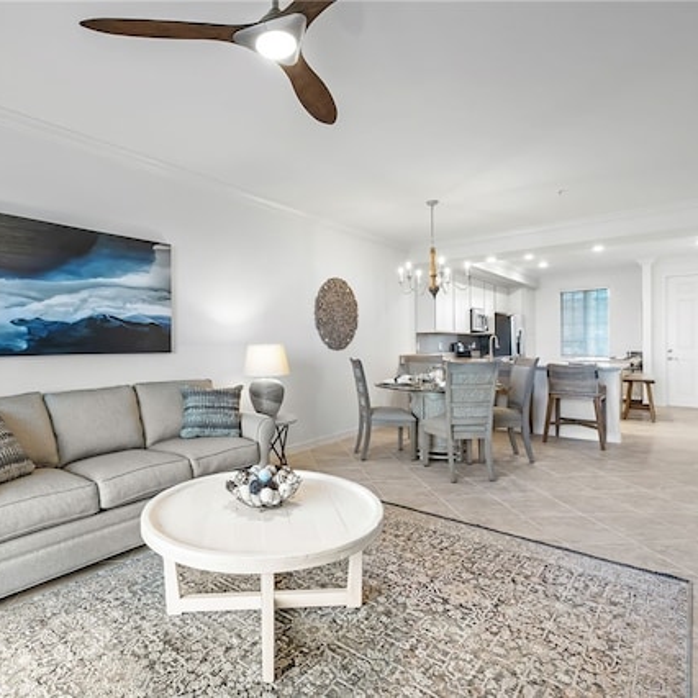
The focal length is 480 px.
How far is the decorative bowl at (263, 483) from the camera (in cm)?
209.6
